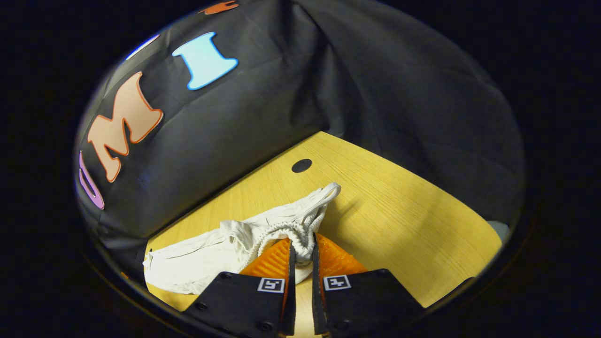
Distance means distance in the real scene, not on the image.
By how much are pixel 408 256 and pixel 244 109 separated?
493mm

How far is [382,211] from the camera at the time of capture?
0.189 m

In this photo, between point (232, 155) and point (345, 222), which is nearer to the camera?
point (345, 222)

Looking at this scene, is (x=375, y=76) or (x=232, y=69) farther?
(x=375, y=76)

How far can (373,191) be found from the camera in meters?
0.227

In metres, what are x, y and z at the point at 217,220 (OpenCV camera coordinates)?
(-0.215, 0.140, 0.329)

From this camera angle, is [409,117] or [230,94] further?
[409,117]

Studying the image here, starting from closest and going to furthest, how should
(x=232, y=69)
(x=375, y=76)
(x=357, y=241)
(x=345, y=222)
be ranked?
(x=357, y=241) → (x=345, y=222) → (x=232, y=69) → (x=375, y=76)

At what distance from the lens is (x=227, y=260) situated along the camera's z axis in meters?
0.204

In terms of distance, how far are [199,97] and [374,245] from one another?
0.533 m

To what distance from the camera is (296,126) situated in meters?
0.462

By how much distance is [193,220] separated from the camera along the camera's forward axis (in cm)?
37.2

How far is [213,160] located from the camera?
1.291 ft

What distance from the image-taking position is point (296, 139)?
1.607 feet

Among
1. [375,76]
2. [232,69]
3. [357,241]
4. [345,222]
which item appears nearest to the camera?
[357,241]

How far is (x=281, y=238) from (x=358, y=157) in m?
0.263

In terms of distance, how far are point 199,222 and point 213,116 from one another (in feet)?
1.146

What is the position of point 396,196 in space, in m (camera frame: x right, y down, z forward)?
(0.147, 0.042, 0.198)

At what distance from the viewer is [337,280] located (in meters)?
0.059

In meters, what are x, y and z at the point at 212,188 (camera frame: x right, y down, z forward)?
(-0.293, 0.058, 0.437)

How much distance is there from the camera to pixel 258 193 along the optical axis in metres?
0.361

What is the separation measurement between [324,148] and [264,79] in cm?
29.5

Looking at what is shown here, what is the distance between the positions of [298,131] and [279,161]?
0.130 meters
